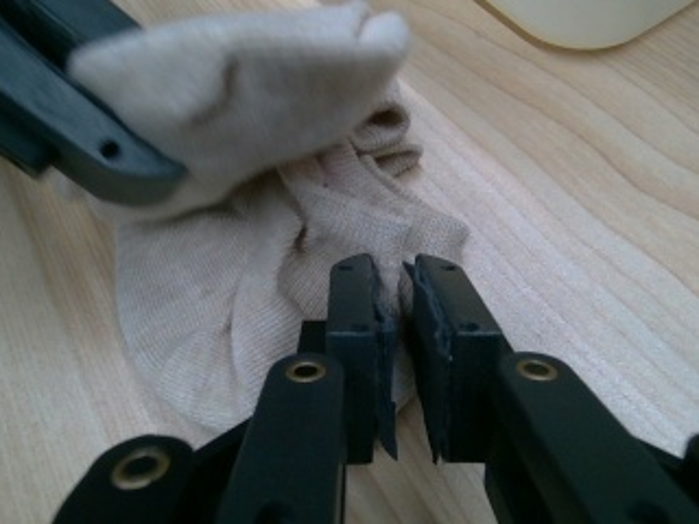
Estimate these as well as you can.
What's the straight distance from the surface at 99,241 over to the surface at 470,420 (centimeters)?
around 11 centimeters

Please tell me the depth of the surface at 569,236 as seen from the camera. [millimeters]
around 123 millimeters

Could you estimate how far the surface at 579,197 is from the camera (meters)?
around 0.13 meters

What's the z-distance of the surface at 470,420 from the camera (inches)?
around 3 inches

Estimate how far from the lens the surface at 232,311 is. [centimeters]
around 10 centimeters

